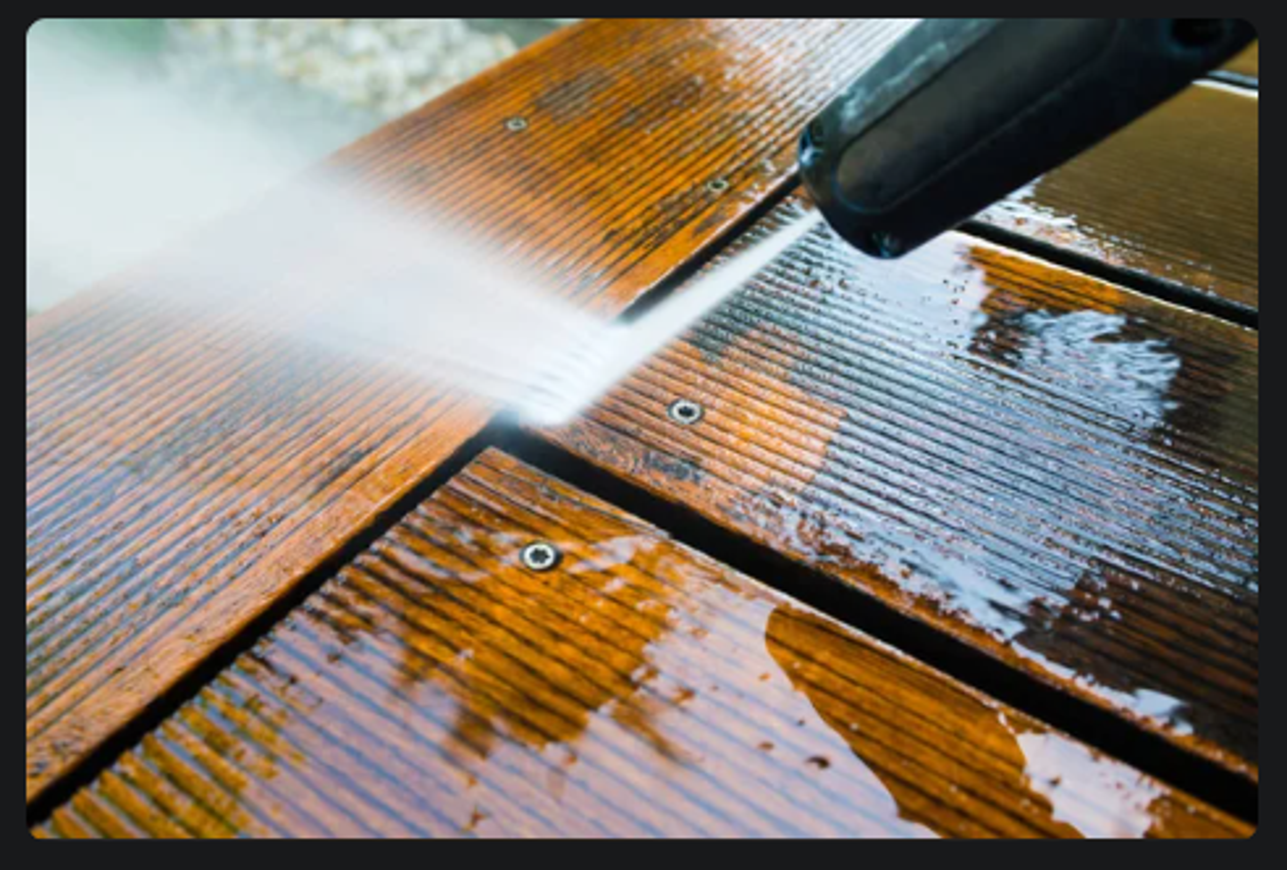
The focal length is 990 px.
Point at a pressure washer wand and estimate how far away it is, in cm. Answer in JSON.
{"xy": [989, 113], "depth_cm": 29.6}
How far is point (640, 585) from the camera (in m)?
0.387
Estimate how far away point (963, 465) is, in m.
0.423
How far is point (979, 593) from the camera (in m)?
0.379
